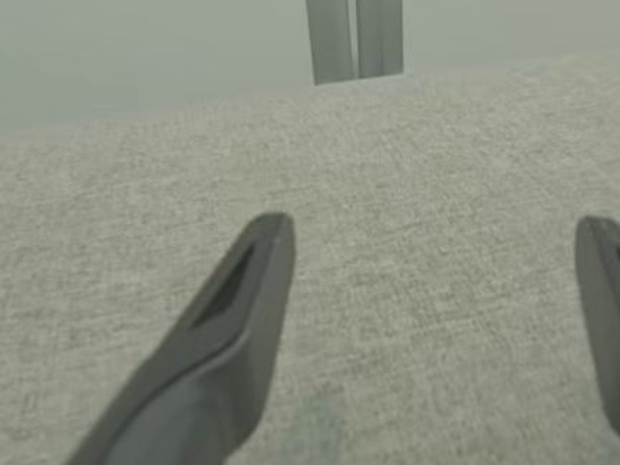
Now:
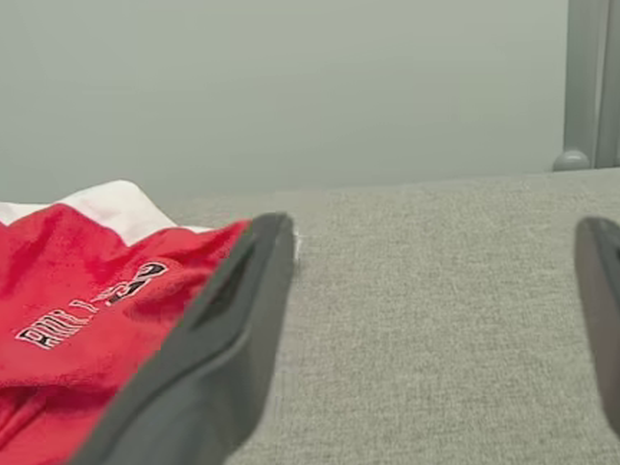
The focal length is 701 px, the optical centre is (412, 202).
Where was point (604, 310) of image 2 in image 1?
on the gripper
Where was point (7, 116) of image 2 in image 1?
out of view
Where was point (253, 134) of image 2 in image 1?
out of view
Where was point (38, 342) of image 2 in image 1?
out of view
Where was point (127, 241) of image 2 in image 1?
out of view
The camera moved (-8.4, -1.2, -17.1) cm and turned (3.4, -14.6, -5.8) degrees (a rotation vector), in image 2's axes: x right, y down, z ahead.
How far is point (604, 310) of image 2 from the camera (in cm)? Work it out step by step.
In image 1: it moves with the camera, so can't triangulate
Estimated depth ≈ 9.1 cm
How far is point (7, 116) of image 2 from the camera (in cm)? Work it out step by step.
In image 1: out of view, so can't triangulate
Estimated depth ≈ 70.1 cm
